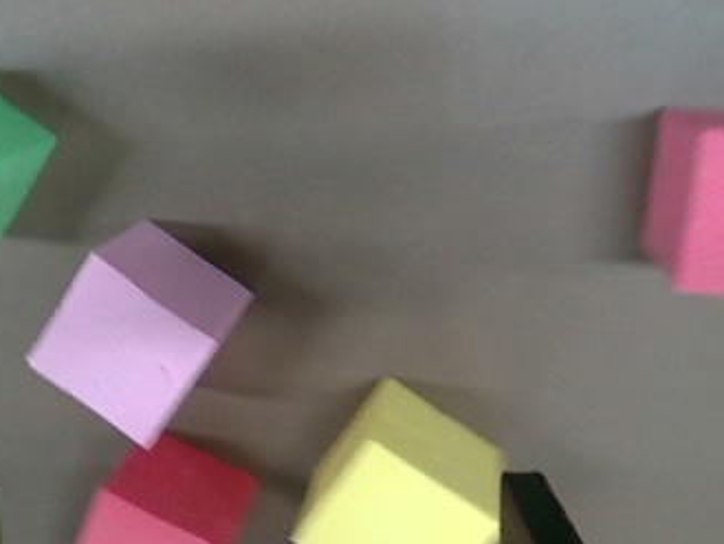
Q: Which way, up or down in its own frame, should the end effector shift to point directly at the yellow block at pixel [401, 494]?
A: Shift down.
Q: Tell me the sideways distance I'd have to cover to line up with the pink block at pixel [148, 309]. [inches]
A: Something like 2.0 inches to the left.
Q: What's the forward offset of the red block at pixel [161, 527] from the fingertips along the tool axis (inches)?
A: About 7.5 inches, forward only.
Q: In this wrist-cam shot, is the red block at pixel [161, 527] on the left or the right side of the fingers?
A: left
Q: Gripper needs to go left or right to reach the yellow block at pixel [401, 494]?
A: My answer: right.
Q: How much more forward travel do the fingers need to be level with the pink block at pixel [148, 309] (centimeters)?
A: Roughly 18.1 centimeters.
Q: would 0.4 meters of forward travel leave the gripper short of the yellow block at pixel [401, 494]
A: no
